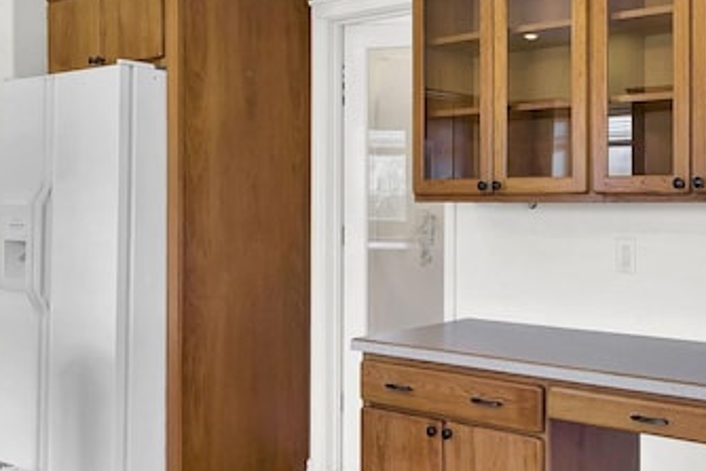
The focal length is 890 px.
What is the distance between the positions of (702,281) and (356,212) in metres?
1.77

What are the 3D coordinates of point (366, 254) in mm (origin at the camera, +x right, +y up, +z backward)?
(68, -86, -4078)

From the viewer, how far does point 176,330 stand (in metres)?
3.62

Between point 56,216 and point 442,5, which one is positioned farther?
point 56,216

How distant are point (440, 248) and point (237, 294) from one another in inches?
34.8

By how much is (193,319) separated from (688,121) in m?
2.11

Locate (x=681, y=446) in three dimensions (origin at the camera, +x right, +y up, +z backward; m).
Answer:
(1.07, -0.69, -2.80)

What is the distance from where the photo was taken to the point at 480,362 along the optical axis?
2643 mm

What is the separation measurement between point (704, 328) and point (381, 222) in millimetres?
1682

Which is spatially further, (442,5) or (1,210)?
(1,210)

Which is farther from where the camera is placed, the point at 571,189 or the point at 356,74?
the point at 356,74

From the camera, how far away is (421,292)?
395 centimetres

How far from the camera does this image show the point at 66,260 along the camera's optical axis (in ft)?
12.2

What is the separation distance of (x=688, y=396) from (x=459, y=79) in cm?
139

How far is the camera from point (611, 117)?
266 cm

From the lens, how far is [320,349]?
4.12 meters

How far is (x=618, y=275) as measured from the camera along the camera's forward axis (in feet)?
9.75

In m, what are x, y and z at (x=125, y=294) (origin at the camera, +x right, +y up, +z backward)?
(-0.85, -0.23, -3.55)

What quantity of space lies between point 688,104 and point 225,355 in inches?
86.0

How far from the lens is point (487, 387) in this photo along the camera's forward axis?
2.62 metres

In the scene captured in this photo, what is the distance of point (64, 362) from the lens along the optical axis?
3.75 m
